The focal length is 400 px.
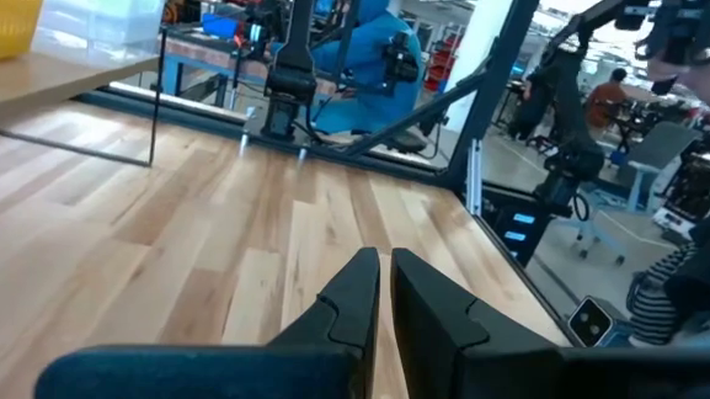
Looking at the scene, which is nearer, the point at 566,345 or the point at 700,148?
the point at 566,345

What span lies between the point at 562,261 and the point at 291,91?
9.171 ft

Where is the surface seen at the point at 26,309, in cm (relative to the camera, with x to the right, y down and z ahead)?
(-23.8, 8.0, 28.6)

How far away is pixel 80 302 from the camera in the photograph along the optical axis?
30.5 cm

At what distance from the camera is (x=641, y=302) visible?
1252mm

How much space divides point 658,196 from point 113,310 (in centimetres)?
390.9

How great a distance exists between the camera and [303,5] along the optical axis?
0.654 meters

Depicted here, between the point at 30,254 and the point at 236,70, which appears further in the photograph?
the point at 236,70

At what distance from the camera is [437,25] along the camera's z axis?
3324 mm

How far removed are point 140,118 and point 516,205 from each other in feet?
2.489

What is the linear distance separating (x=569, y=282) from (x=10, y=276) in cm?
287.7

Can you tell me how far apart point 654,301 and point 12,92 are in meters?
1.542

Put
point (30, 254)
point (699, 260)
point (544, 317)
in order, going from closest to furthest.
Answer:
point (30, 254)
point (544, 317)
point (699, 260)

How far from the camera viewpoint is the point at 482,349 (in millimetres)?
57

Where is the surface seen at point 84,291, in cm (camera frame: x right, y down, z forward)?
(-21.7, 7.3, 31.6)

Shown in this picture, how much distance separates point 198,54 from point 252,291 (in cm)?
163.0

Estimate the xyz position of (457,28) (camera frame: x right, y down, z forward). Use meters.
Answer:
(0.855, -1.427, 3.316)

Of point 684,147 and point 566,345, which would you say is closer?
point 566,345

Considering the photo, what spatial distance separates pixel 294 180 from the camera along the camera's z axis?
64.3cm

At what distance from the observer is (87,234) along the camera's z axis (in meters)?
0.379

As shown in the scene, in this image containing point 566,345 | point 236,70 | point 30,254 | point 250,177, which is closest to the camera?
point 30,254

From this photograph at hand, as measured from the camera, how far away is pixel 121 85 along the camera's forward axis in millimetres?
750

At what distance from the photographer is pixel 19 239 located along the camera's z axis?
13.63 inches
